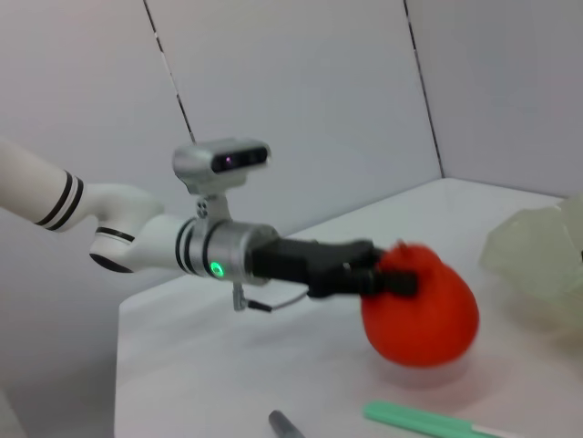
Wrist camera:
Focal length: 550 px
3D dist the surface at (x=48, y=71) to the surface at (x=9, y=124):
0.10 meters
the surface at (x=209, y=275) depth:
0.52 meters
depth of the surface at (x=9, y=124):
0.81 meters
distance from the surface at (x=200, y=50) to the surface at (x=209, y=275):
0.48 meters
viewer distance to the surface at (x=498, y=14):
0.73 meters
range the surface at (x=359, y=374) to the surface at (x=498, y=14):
0.52 meters
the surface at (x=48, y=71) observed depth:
0.81 meters
